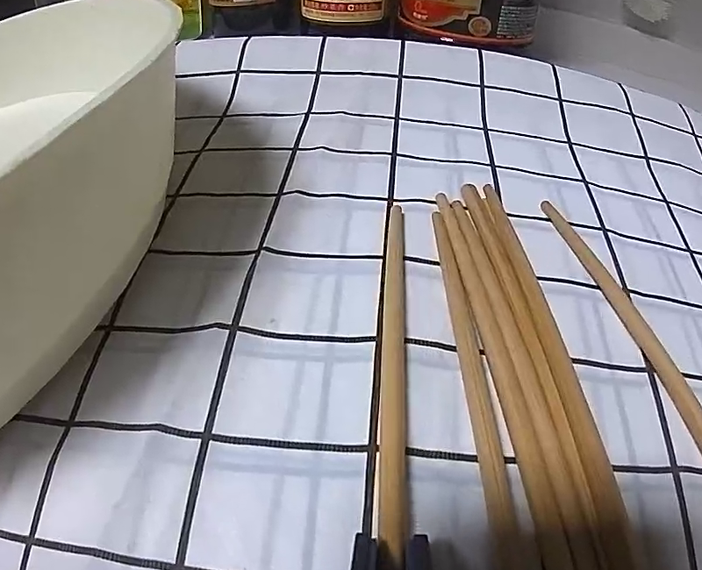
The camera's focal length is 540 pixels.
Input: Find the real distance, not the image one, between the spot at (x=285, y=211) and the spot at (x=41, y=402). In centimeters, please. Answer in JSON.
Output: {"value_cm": 11.9}
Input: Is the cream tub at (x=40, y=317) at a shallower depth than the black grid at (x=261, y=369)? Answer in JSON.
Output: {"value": true}
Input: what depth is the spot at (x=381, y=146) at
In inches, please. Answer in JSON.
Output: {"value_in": 10.3}
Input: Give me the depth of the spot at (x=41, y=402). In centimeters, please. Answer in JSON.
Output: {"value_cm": 15.2}
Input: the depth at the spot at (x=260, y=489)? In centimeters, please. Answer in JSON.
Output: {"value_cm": 13.3}
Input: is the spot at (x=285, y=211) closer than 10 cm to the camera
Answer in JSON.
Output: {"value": false}
